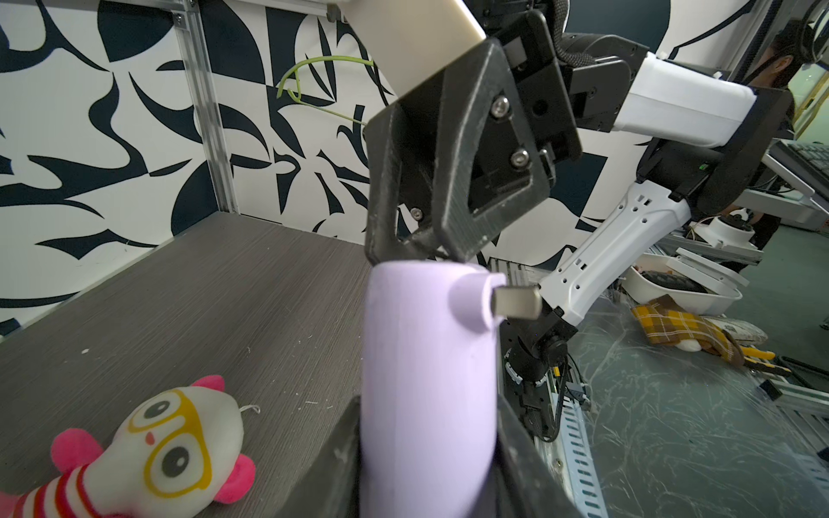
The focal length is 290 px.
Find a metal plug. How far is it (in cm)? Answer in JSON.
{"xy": [514, 301], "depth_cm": 6.6}
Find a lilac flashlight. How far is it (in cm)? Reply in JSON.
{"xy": [426, 381], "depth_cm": 6.7}
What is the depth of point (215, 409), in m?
0.31
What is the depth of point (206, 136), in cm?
69.2
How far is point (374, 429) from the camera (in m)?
0.07
